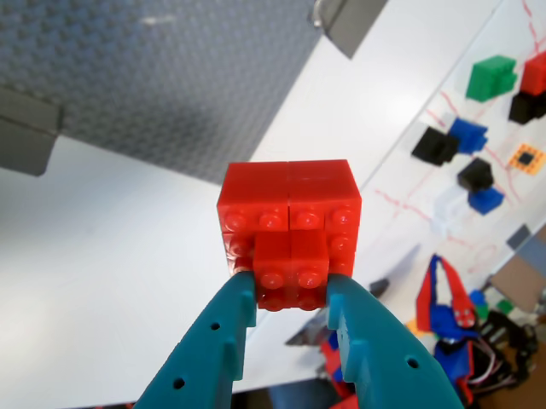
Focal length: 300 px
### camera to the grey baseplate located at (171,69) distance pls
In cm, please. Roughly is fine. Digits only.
17

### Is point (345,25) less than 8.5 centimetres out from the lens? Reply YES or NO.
NO

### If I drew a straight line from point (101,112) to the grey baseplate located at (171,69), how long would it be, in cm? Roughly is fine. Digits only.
5

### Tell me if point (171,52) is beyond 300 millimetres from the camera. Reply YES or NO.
NO

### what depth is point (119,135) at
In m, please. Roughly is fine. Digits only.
0.18

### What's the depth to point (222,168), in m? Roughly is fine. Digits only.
0.21

